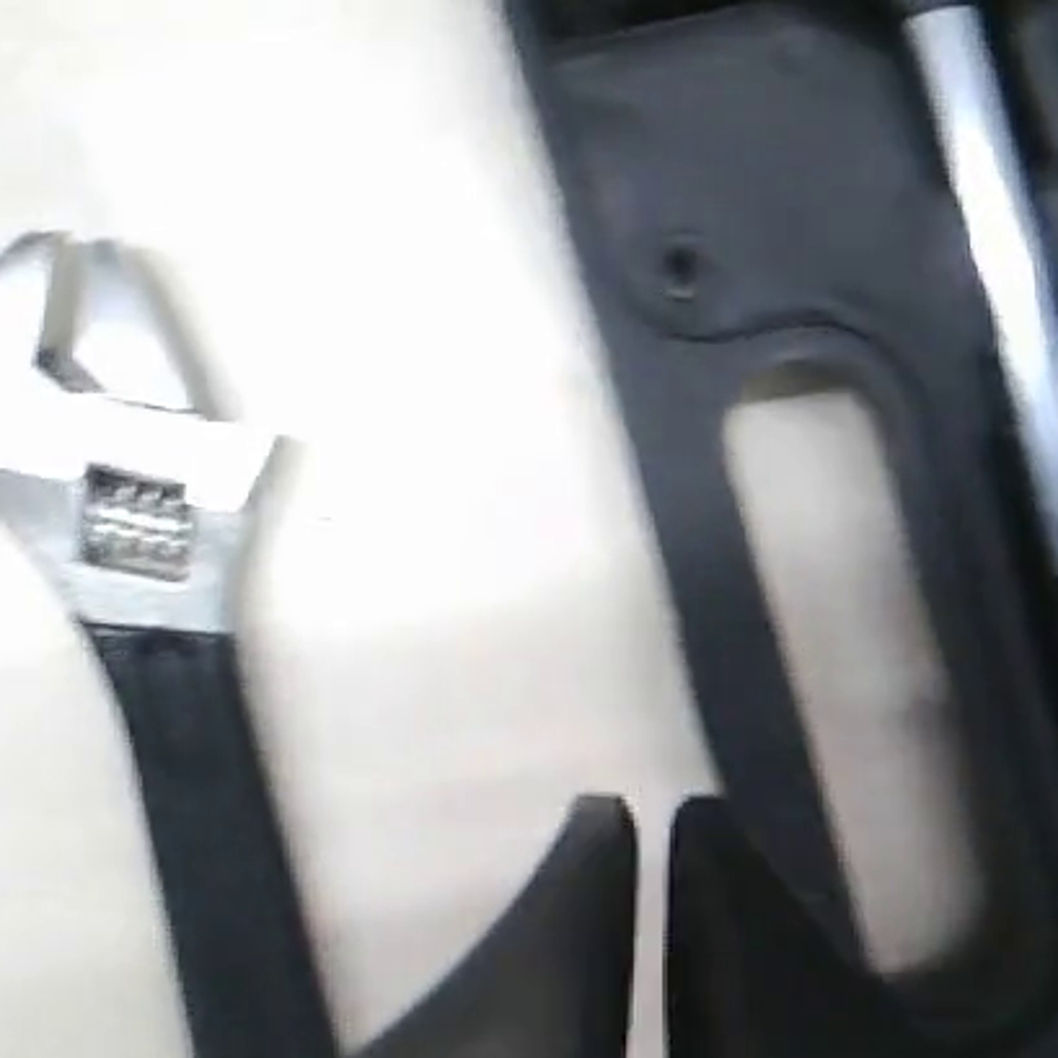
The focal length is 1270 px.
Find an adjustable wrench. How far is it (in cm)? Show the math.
Pixel: (84, 438)
Endpoints: (28, 236), (320, 980)
Size in pixels = √((320 - 28)² + (980 - 236)²) = 799 px
Real size ≈ 12.6 cm
Distance = focal length × real size / size in pixels = 1270 × 12.6 / 799 = 20.0 cm
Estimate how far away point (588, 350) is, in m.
0.206
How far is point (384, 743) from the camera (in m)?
0.209
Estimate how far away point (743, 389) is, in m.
0.185
